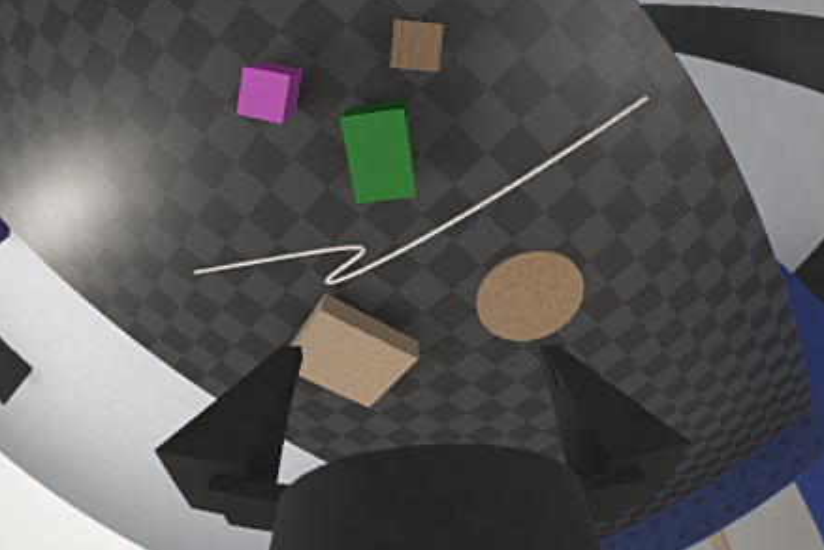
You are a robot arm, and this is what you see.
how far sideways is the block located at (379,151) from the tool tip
left: 23 mm
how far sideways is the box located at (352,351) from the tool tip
left: 50 mm
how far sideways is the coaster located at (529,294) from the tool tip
right: 110 mm
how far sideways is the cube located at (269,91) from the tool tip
left: 97 mm
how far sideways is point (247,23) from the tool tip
left: 123 mm
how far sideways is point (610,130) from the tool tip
right: 158 mm
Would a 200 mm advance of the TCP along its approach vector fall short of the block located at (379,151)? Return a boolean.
false
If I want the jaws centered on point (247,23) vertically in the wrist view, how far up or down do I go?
up: 131 mm
